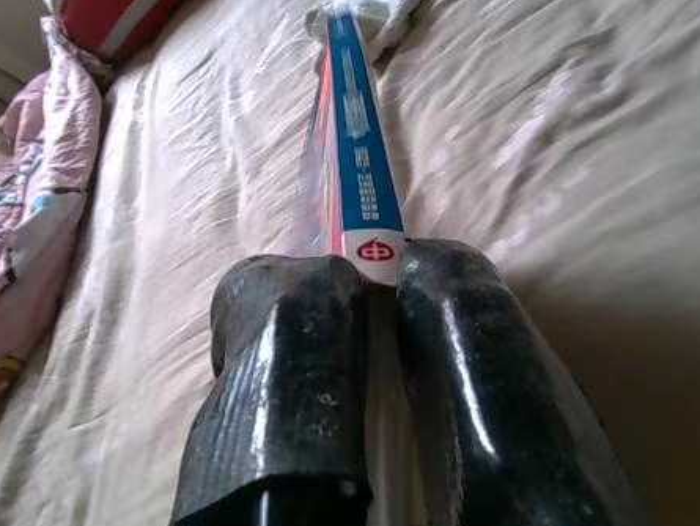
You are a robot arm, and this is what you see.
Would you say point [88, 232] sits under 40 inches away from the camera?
yes
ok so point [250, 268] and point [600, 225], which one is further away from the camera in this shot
Point [600, 225] is farther.
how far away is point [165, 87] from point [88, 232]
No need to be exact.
It's about 8 inches.
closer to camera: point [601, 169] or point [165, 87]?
Point [601, 169], by the look of it.
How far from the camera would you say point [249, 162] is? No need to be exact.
21 inches or so.
